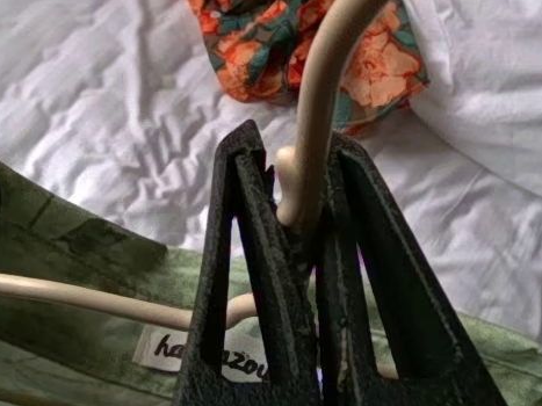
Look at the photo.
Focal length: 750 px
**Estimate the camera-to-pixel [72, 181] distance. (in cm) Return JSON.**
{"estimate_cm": 77.2}

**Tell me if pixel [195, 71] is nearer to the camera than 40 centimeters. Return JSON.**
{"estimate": false}

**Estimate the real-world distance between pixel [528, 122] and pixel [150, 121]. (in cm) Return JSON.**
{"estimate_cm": 42.4}

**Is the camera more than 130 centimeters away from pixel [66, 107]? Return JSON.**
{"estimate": false}

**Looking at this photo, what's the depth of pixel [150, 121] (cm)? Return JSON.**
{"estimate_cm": 83.4}

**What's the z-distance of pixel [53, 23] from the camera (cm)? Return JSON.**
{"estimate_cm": 86.6}

